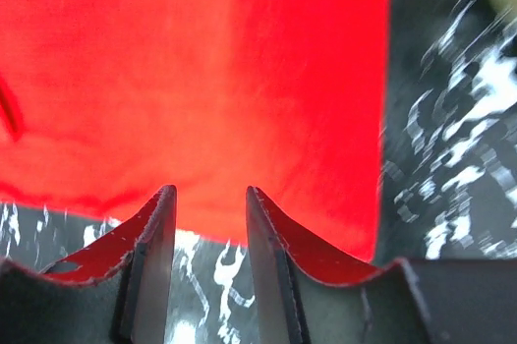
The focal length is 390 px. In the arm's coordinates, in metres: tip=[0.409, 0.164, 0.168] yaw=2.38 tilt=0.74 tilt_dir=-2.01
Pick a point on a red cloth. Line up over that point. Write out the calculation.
Red cloth: at (97, 56)
Where the gripper would land: (268, 134)
Error right in the picture ≈ -0.139 m
Error up in the picture ≈ 0.062 m
Picture right, in the arm's axes = (cos(yaw), sin(yaw)) = (cos(2.38), sin(2.38)) = (-0.724, 0.690)
Picture up, in the arm's axes = (-sin(yaw), cos(yaw)) = (-0.690, -0.724)
Move = error right * picture right + error up * picture up = -0.139 * (-0.724, 0.690) + 0.062 * (-0.690, -0.724) = (0.058, -0.141) m
New position = tip + move = (0.409, 0.164) + (0.058, -0.141) = (0.467, 0.023) m
Length of the move = sqrt(0.058^2 + (-0.141)^2) = 0.152 m
Lined up to begin with (within 0.02 m)? 0.152 >= 0.02, so no
